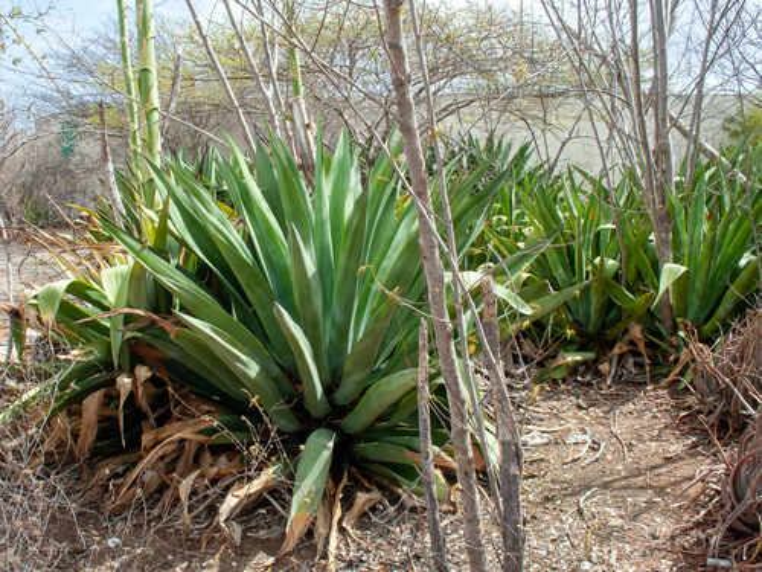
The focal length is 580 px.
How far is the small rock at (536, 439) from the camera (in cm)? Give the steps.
Opposite edges: (521, 440), (551, 437)
Physical size ≈ 11.4 cm
Apparent size = √((551 - 521)² + (440 - 437)²) = 30 px
Distance = focal length × physical size / apparent size = 580 × 11.4 / 30 = 220.4 cm
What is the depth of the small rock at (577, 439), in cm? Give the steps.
Opposite edges: (564, 439), (590, 437)
Physical size ≈ 9.7 cm
Apparent size = √((590 - 564)² + (439 - 437)²) = 26 px
Distance = focal length × physical size / apparent size = 580 × 9.7 / 26 = 216.4 cm
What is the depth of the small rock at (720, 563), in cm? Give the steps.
Opposite edges: (705, 561), (732, 563)
Physical size ≈ 6.4 cm
Apparent size = √((732 - 705)² + (563 - 561)²) = 27 px
Distance = focal length × physical size / apparent size = 580 × 6.4 / 27 = 137.5 cm
